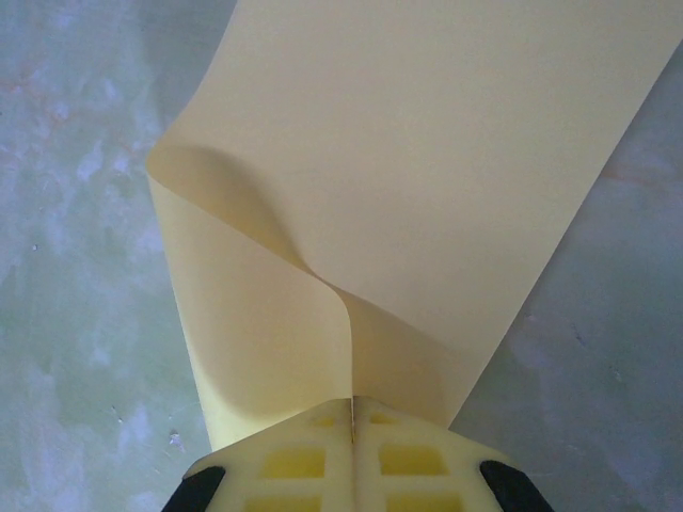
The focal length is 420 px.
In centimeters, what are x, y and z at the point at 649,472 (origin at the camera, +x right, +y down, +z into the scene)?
(5.5, 3.9, 7.4)

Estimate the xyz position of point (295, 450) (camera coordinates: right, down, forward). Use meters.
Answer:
(-0.009, 0.034, 0.072)

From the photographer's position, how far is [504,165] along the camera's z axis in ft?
0.28

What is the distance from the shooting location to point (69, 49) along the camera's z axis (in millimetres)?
139

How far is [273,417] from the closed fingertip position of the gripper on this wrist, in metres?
0.02

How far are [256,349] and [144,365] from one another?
0.04m

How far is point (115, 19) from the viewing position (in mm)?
130

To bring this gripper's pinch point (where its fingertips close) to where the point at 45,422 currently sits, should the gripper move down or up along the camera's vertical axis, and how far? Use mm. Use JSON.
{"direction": "down", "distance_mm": 21}

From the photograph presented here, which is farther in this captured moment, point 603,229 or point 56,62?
point 56,62

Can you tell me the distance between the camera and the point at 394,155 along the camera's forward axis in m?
0.09

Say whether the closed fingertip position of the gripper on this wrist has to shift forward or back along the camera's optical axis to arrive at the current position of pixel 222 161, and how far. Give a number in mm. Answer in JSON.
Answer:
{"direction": "forward", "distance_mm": 19}

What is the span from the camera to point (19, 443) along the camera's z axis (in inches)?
5.81

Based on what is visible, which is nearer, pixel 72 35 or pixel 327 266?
pixel 327 266

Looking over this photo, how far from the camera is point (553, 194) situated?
0.264ft

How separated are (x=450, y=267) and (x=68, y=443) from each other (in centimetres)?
13.8

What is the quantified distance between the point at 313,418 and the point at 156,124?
96mm

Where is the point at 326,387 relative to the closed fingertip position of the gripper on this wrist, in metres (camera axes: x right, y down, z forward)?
(-0.006, -0.006, 0.004)

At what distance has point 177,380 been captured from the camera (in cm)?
11.8

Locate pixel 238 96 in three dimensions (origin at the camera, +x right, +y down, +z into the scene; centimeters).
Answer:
(-2.8, -4.3, 11.0)

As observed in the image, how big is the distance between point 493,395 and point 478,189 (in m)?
0.04

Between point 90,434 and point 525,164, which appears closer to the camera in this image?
point 525,164

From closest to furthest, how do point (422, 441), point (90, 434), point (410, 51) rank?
1. point (422, 441)
2. point (410, 51)
3. point (90, 434)

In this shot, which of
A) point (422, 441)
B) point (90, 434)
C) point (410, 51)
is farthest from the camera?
point (90, 434)

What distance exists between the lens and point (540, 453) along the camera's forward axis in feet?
0.27

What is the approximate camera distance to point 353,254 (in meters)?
0.10

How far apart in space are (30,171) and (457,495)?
168 mm

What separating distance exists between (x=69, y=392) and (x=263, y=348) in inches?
3.24
